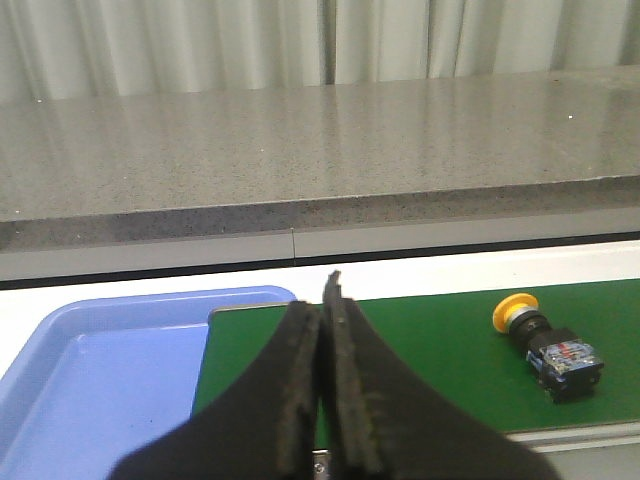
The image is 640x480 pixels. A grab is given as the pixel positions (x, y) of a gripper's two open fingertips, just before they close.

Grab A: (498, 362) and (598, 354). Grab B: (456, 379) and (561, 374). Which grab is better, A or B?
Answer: A

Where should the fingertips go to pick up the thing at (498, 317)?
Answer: [[491, 344], [560, 326]]

